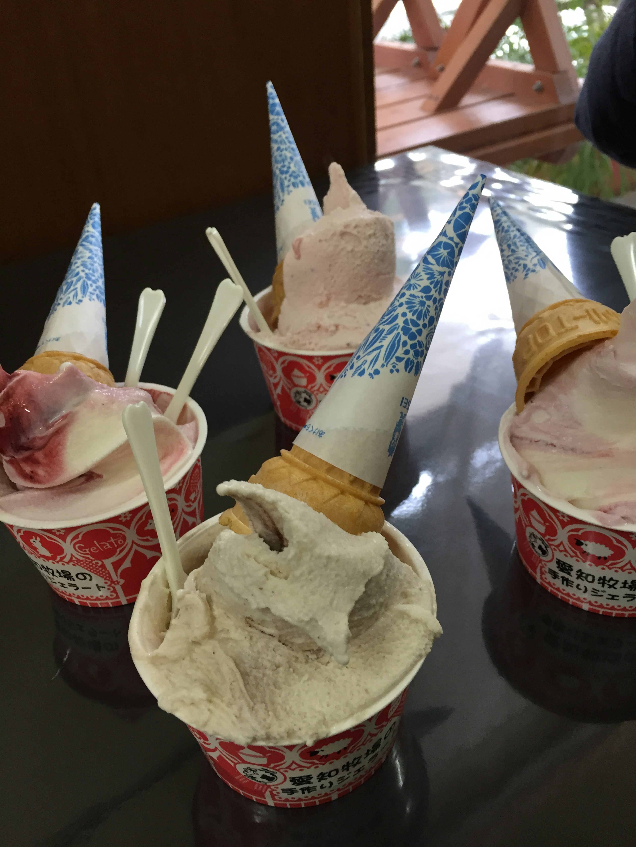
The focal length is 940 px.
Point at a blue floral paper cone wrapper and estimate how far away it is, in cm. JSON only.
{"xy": [388, 363], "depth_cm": 29.0}
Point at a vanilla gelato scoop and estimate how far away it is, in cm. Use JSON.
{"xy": [288, 626], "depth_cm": 26.5}
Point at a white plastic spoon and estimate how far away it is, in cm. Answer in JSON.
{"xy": [153, 491], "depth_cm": 28.3}
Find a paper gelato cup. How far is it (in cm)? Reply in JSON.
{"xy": [289, 756], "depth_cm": 27.0}
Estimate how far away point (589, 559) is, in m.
0.33
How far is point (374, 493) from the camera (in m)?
0.30
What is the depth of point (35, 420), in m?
0.33
